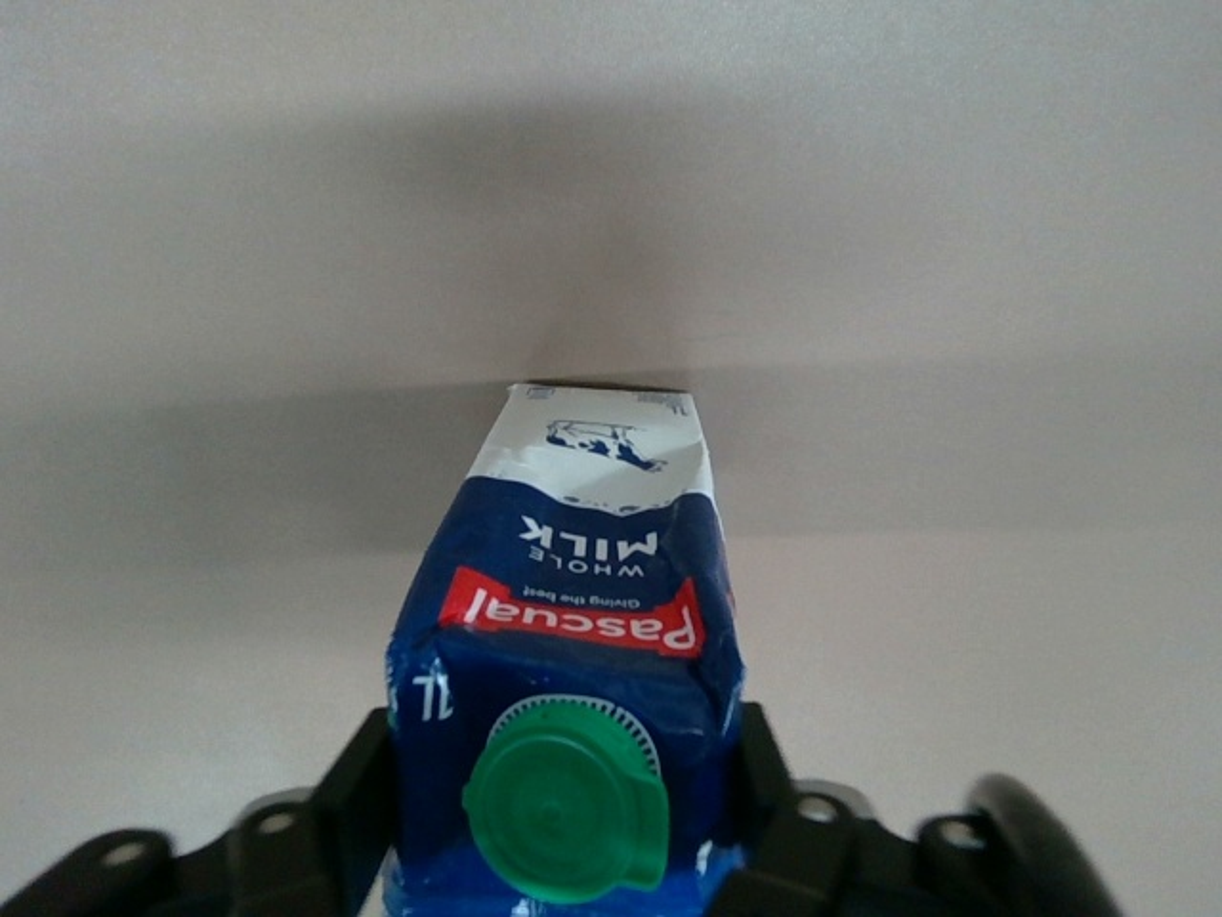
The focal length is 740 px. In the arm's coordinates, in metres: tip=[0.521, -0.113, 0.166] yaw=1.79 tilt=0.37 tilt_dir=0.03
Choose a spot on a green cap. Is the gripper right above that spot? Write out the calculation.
Green cap: at (566, 803)
Where the gripper would land: (612, 424)
Offset right in the image: about 0.005 m, ignoring height (the point only appears left of the landing spot because of the viewpoint)
Offset up in the image: about 0.022 m, ignoring height (the point only appears below the landing spot because of the viewpoint)
Image right, in the arm's axes = (cos(yaw), sin(yaw)) = (cos(1.79), sin(1.79)) = (-0.217, 0.976)
Image up, in the arm's axes = (-sin(yaw), cos(yaw)) = (-0.976, -0.217)
Move = offset right * image right + offset up * image up = 0.005 * (-0.217, 0.976) + 0.022 * (-0.976, -0.217) = (-0.023, 0.000) m
Goal = tip + move = (0.521, -0.113) + (-0.023, 0.000) = (0.498, -0.113) m
Length of the move = sqrt((-0.023)^2 + 0.000^2) = 0.023 m
Lined up (within 0.02 m)? 0.023 >= 0.02, so no
